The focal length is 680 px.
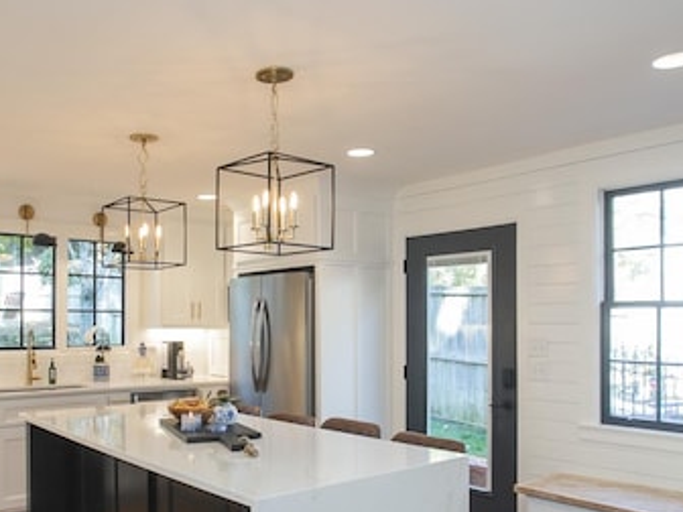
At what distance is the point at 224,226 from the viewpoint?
6.21m

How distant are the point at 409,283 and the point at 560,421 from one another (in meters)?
1.44

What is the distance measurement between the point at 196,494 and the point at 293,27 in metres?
1.72

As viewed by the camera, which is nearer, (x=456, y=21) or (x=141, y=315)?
(x=456, y=21)

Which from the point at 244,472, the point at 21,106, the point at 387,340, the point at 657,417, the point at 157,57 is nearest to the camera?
the point at 244,472

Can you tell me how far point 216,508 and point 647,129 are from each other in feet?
9.91

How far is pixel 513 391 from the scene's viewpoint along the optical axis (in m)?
4.45

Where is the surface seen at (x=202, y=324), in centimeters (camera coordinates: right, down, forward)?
(-123, 60, 586)

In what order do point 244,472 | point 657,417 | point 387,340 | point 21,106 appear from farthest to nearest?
point 387,340 → point 657,417 → point 21,106 → point 244,472

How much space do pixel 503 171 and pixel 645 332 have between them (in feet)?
4.31

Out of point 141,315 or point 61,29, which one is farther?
point 141,315

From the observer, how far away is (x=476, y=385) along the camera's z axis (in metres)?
4.66

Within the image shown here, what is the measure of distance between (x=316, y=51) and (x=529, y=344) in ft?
8.30

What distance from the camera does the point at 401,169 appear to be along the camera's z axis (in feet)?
15.2

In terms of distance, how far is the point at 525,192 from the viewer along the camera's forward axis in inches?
177

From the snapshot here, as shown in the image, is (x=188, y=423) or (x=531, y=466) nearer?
(x=188, y=423)

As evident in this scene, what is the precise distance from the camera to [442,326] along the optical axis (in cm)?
492

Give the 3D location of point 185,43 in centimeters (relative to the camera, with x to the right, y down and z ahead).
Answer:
(-57, -76, 250)

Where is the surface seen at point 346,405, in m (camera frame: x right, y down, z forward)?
(0.03, 1.09, 4.89)

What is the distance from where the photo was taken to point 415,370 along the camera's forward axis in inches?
197

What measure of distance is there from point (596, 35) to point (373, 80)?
0.84 meters

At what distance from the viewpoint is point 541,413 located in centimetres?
431

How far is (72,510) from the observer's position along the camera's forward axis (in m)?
3.48
